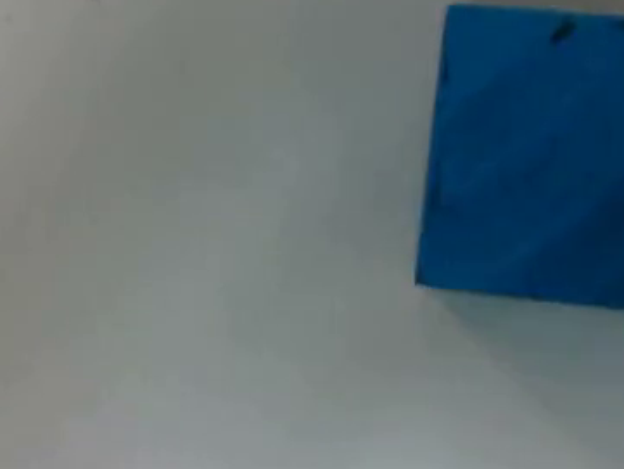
1. So how far away from us is point (x=617, y=343) in this picture, in mm?
221 millimetres.
2. Say which is more distant from the camera: point (x=534, y=156) or point (x=346, y=414).
Point (x=346, y=414).
3. How far does the camera sit from point (x=471, y=372), in mm?
224 millimetres.
4. Need depth of point (x=35, y=75) from the camera. Use mm.
240 millimetres.
5. distance camera the table @ (x=82, y=212)
Use mm.
237 millimetres.
6. How much distance separates the camera from point (x=49, y=277), in mm?
237 millimetres.
